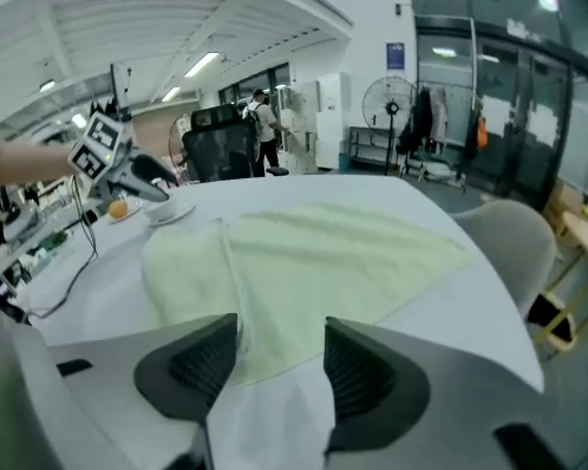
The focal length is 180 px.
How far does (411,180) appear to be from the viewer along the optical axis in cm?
242.5

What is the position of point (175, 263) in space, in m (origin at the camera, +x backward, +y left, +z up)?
(-0.259, 0.197, -0.049)

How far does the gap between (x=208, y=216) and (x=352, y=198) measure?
0.348 m

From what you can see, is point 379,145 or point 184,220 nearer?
point 184,220

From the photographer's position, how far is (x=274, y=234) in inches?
12.37

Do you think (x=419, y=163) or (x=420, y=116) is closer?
(x=420, y=116)

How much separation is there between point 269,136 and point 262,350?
10.003ft

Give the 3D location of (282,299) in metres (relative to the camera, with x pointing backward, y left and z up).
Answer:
(-0.211, 0.013, -0.079)

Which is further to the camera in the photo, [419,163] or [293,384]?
[419,163]

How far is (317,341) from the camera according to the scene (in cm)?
16.6

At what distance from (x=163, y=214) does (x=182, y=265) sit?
217 millimetres

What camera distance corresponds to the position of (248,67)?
11.166 feet

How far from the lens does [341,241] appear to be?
0.288 m

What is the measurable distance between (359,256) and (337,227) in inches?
3.14

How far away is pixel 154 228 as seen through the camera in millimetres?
382

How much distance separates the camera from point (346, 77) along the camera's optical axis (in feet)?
7.634

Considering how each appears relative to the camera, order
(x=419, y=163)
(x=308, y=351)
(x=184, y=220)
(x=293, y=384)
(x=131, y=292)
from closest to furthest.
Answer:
(x=293, y=384) → (x=308, y=351) → (x=131, y=292) → (x=184, y=220) → (x=419, y=163)

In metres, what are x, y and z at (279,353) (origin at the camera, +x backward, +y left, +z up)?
(-0.158, 0.013, -0.118)

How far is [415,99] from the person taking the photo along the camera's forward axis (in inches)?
76.86

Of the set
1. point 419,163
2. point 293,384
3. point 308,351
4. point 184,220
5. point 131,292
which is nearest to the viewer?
point 293,384

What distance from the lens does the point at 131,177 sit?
0.762ft

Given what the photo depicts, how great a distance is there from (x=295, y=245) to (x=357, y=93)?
3395 mm

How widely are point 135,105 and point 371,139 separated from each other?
242.77 inches
